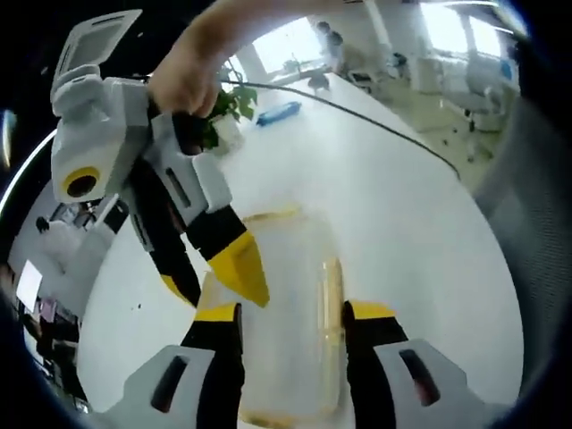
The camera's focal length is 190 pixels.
**Question:** Is it the potted plant located at column 228, row 103 or the white table located at column 402, row 214 that's farther from the camera?
**Answer:** the potted plant

**Question:** how far away is point column 370, row 255 from the potted plant located at column 228, row 103
**Answer:** ~622 millimetres

**Question:** I want to know how far the white table located at column 402, row 214 is from point column 301, row 347.
**Answer:** ~191 millimetres

